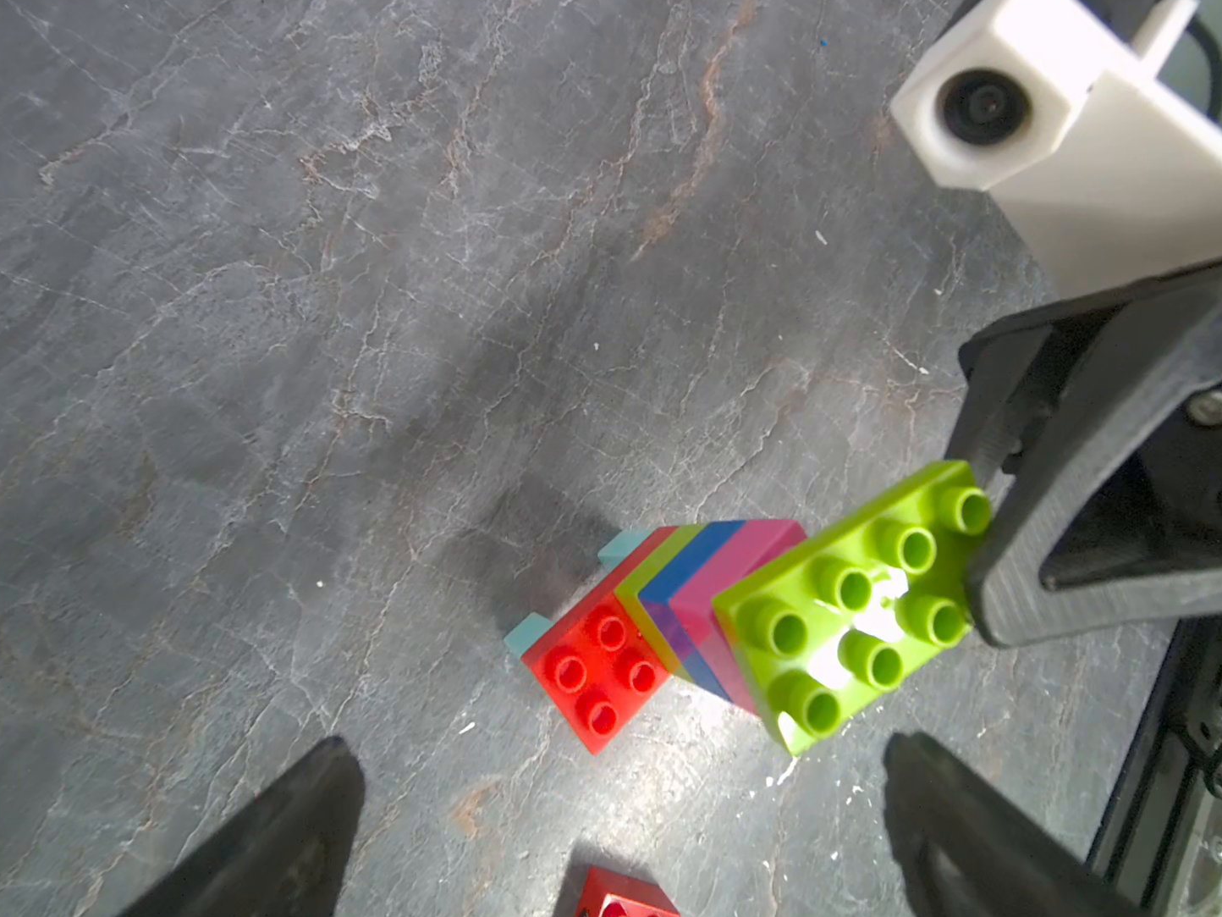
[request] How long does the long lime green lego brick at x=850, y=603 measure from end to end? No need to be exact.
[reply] 6 cm
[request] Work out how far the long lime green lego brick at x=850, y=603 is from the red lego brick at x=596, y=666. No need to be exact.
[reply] 8 cm
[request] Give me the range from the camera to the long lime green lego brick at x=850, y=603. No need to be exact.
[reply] 12 cm
